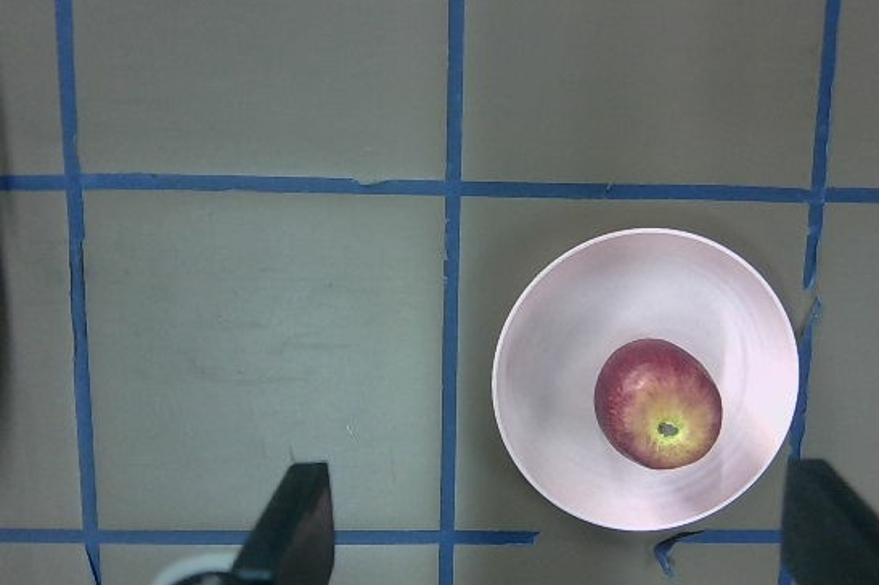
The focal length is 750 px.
[INFO] breadth of the bowl near (640, 283) (centimeters): 20
[INFO] the apple near (658, 397)_width (centimeters): 8
[INFO] depth reading for the bowl near (640, 283) (centimeters): 49
